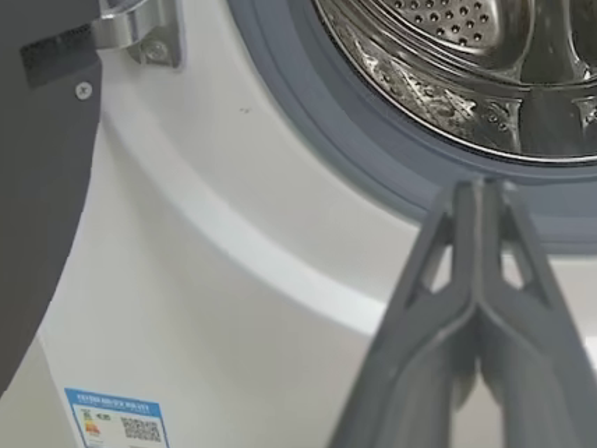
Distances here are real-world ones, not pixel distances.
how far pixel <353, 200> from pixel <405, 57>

38 centimetres

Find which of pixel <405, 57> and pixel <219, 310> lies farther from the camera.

pixel <405, 57>

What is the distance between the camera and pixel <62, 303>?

49 centimetres

